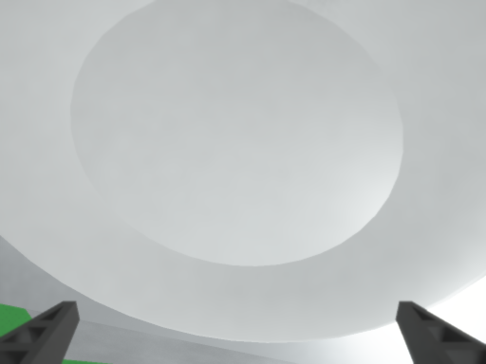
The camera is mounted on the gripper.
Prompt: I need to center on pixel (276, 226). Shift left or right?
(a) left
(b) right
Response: (b) right

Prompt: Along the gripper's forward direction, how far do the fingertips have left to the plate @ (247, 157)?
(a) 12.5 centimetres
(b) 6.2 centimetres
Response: (b) 6.2 centimetres

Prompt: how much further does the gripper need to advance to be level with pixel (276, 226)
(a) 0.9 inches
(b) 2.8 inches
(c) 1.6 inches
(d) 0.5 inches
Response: (b) 2.8 inches

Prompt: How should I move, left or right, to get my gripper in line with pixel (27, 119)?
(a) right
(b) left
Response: (b) left

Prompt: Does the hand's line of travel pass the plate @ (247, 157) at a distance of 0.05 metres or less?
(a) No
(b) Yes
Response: (b) Yes

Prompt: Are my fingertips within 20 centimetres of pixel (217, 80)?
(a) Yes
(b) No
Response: (a) Yes

